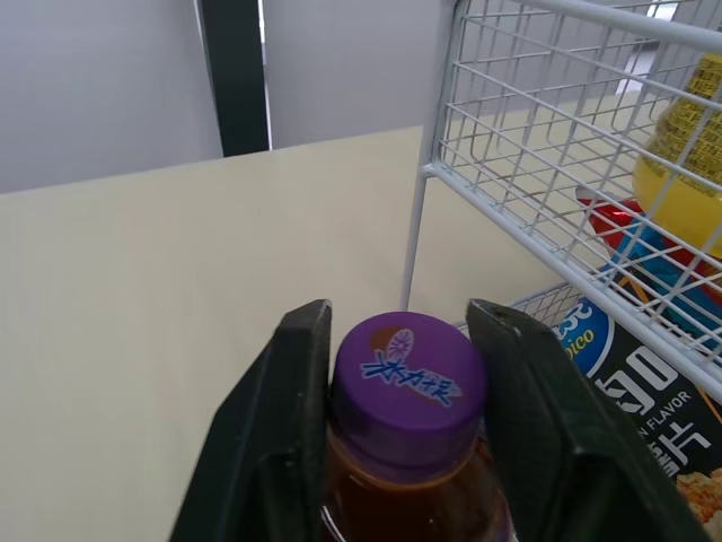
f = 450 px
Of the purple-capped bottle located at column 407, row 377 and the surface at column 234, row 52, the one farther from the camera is the surface at column 234, row 52.
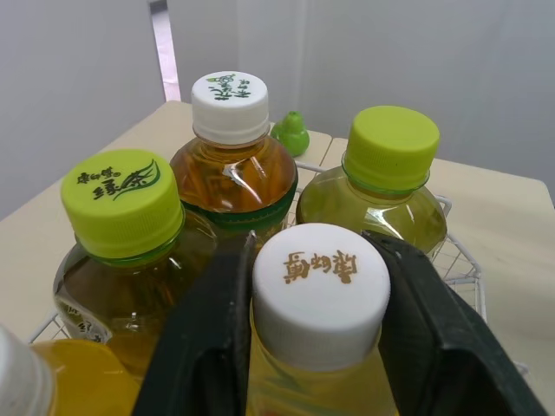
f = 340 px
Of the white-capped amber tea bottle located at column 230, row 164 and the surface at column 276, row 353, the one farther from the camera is the white-capped amber tea bottle located at column 230, row 164.
